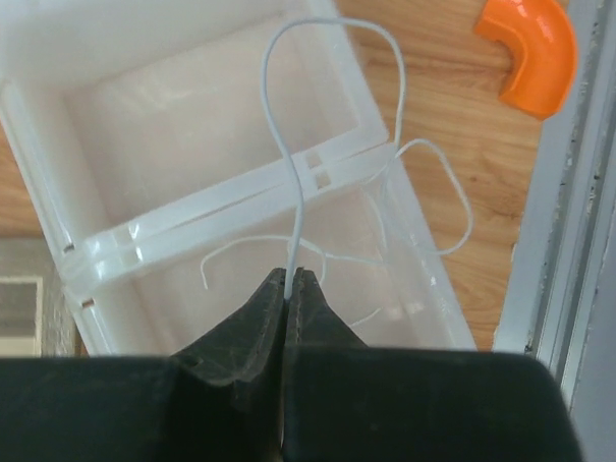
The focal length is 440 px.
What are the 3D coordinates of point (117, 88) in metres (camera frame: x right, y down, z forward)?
(-0.116, -0.087, 0.264)

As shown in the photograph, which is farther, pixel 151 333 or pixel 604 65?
pixel 604 65

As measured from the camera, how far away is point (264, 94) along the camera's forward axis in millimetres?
266

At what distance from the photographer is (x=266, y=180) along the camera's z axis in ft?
0.62

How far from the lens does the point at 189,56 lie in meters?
0.27

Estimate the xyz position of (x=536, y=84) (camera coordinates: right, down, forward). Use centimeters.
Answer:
(13.5, -8.7, 25.8)

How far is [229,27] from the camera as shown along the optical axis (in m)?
0.26

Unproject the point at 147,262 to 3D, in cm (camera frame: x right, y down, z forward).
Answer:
(-6.9, 1.3, 18.7)

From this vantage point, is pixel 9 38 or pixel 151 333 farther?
pixel 151 333

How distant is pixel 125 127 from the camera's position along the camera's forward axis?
26.5 cm

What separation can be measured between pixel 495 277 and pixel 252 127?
0.17 metres

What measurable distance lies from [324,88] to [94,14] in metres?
0.12

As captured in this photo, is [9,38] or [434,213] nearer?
[9,38]

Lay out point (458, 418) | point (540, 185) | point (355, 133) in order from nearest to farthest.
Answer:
point (458, 418)
point (355, 133)
point (540, 185)

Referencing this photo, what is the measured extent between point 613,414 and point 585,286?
8.1cm

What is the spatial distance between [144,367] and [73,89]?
0.28 metres

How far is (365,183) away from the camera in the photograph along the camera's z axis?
0.645ft

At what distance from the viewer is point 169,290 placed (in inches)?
10.29

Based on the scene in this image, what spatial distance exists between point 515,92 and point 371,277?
14.1 cm

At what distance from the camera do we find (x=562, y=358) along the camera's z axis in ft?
0.96

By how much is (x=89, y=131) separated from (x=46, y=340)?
12.4 cm

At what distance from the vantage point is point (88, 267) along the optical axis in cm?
18.8

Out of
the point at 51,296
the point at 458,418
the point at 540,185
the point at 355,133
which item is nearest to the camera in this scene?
the point at 458,418
